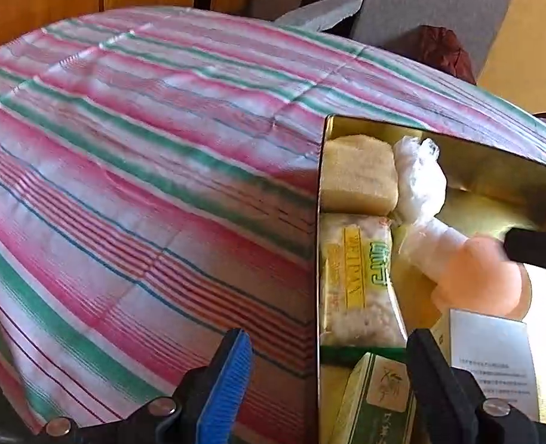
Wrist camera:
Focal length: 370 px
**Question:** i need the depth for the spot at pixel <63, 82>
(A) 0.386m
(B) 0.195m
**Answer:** (A)

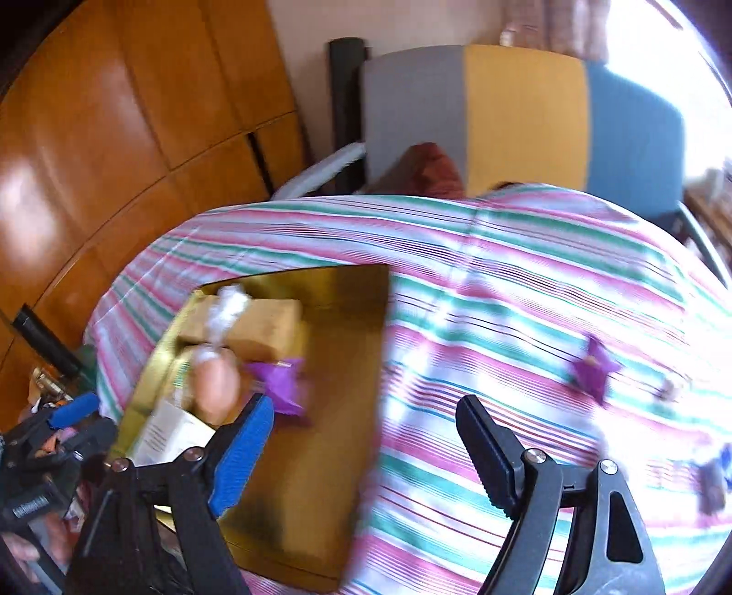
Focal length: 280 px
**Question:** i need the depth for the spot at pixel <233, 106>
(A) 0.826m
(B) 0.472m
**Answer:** (A)

